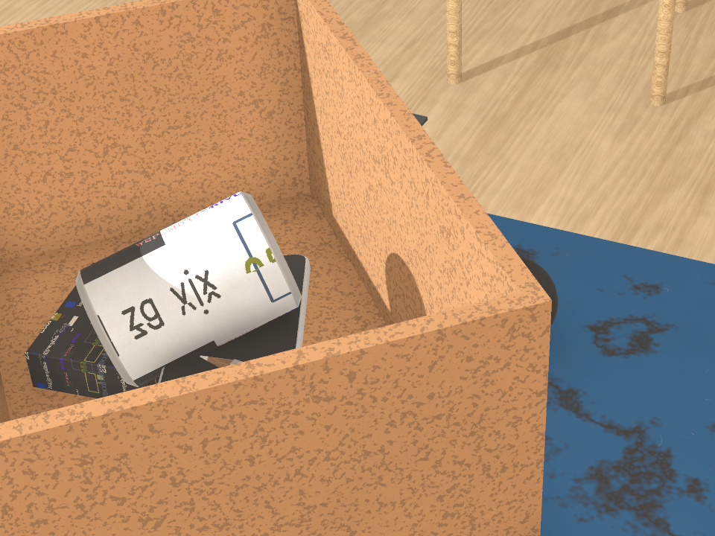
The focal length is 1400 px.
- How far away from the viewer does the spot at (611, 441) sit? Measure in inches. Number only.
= 31.7
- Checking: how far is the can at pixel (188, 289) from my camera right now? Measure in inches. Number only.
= 30.1
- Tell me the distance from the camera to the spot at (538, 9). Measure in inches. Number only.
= 113.0
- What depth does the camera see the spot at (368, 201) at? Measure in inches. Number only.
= 33.9
